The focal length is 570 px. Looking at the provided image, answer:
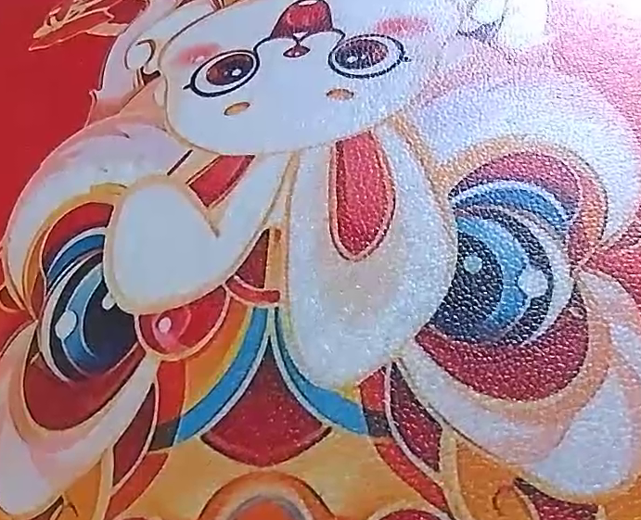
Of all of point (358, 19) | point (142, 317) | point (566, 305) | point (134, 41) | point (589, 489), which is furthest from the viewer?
point (134, 41)

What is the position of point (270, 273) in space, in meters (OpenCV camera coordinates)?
(-0.013, 0.003, 0.152)

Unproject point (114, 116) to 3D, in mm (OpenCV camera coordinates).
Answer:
(-82, -60, 213)

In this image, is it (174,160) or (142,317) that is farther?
(174,160)

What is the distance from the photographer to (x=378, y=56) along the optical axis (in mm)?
201

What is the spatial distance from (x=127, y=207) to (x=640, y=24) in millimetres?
207

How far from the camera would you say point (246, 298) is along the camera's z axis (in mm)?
149

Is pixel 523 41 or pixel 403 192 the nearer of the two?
pixel 403 192

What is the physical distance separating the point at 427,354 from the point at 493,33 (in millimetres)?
137

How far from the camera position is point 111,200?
7.24 inches

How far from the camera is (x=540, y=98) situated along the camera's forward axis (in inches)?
6.92

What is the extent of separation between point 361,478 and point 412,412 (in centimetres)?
1.9

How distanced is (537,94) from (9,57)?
0.28m

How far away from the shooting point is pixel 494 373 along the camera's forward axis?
0.407ft

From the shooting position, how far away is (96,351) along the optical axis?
0.15 meters

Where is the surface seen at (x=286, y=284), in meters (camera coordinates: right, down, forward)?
(-0.009, 0.006, 0.149)

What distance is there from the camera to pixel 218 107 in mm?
200

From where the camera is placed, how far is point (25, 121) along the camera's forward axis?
23.2cm

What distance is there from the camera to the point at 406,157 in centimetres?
16.8

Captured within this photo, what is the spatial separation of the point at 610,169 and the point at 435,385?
8.8 cm

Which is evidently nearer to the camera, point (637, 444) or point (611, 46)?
point (637, 444)

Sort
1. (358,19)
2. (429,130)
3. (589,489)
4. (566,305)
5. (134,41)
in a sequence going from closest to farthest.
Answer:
(589,489)
(566,305)
(429,130)
(358,19)
(134,41)

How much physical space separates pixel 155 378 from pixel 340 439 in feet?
0.17
